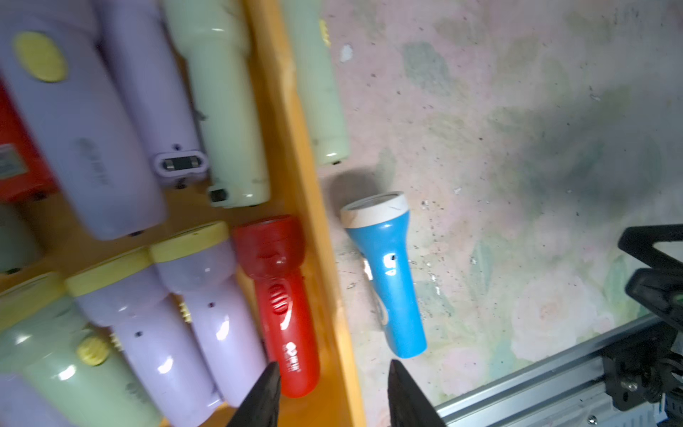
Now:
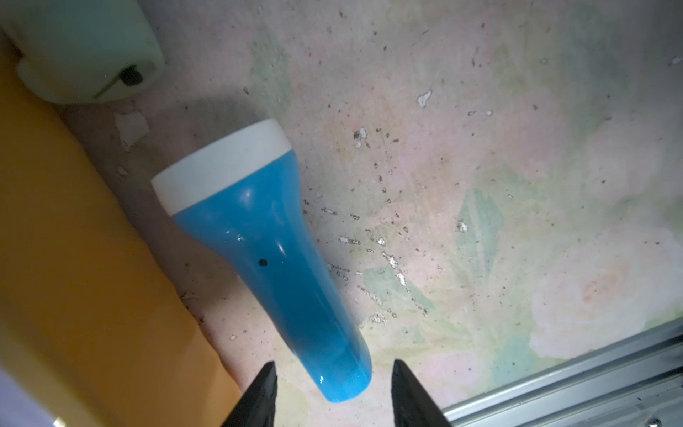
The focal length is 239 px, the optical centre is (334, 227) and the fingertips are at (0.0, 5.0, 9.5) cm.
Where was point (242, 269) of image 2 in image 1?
[374, 267]
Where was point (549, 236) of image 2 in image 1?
[519, 273]
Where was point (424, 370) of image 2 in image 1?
[446, 361]
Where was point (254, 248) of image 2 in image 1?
[383, 256]
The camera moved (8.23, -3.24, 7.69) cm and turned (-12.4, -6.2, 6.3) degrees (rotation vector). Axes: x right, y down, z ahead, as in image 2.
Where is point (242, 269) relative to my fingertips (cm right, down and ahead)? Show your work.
In image 1: (374, 267)
Lens distortion: small
Corrected for the turn = (374, 267) rotated by (12.4, 6.2, -6.3) degrees = (402, 209)
Shift in x = 402 − 242 = 160 px
Pixels from centre = 402 − 334 = 68 px
Depth = (focal length × move right − pixels from centre × move ahead) ÷ shift = (239 × 8.23 − 68 × 7.69) ÷ 160 = (1966.97 − 522.92) ÷ 160 = 1444.05 ÷ 160 = 9.0 cm
Right of the camera = (x − centre x) × depth ÷ focal length = (242 − 334) × 9.0 ÷ 239 = -3.5 cm
Down from the camera = (y − centre y) × depth ÷ focal length = (269 − 227) × 9.0 ÷ 239 = 1.6 cm
Offset = (right, down, depth) − fingertips = (-3.5, 1.6, 9.0) − (0.0, 5.0, 9.5) = (-3.5, -3.4, -0.5) cm
Between the fingers? no
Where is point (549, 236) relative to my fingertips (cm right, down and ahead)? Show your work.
In image 1: (519, 273)
Lens distortion: small, but non-square pixels can throw off triangulation
Estimated depth ≈ 13.1 cm
Right of the camera = (x − centre x) × depth ÷ focal length = (549 − 334) × 13.1 ÷ 239 = 11.8 cm
Down from the camera = (y − centre y) × depth ÷ focal length = (236 − 227) × 13.1 ÷ 239 = 0.5 cm
Offset = (right, down, depth) − fingertips = (11.8, 0.5, 13.1) − (0.0, 5.0, 9.5) = (11.8, -4.5, 3.6) cm
Between the fingers? no
